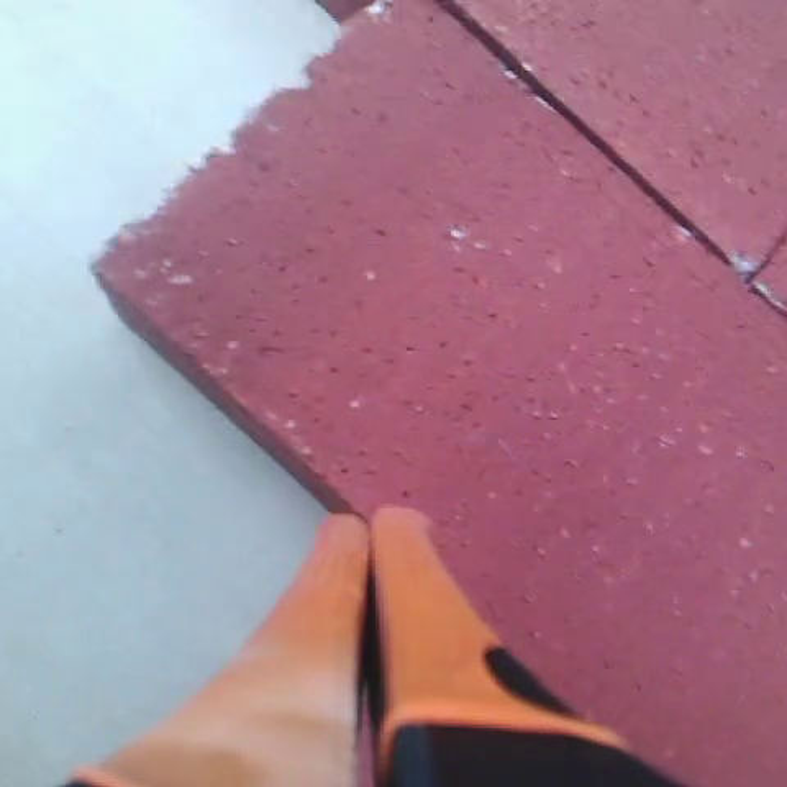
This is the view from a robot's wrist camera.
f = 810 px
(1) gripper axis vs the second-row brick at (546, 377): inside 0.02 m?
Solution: no
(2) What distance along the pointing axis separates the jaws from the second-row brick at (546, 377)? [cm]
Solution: Around 8.9 cm forward.
